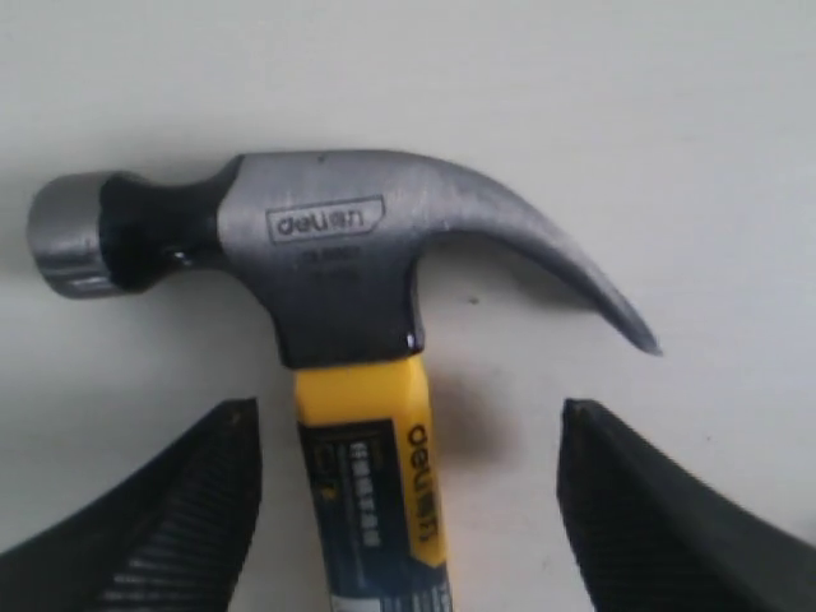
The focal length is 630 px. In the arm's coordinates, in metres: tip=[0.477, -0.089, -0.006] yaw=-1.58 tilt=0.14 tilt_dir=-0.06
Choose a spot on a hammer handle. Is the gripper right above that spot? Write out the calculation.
Hammer handle: at (364, 415)
Where the gripper would land: (414, 445)
Gap right in the picture ~ -0.008 m
Gap up in the picture ~ 0.013 m
Picture right, in the arm's axes = (cos(yaw), sin(yaw)) = (cos(-1.58), sin(-1.58)) = (-0.009, -1.000)
Picture up, in the arm's axes = (-sin(yaw), cos(yaw)) = (1.000, -0.009)
Move = gap right * picture right + gap up * picture up = -0.008 * (-0.009, -1.000) + 0.013 * (1.000, -0.009) = (0.013, 0.008) m
New position = tip + move = (0.477, -0.089) + (0.013, 0.008) = (0.490, -0.081) m
Distance to move = sqrt(0.013**2 + 0.008**2) = 0.015 m
Lined up (within 0.02 m)? 0.015 < 0.02, so yes
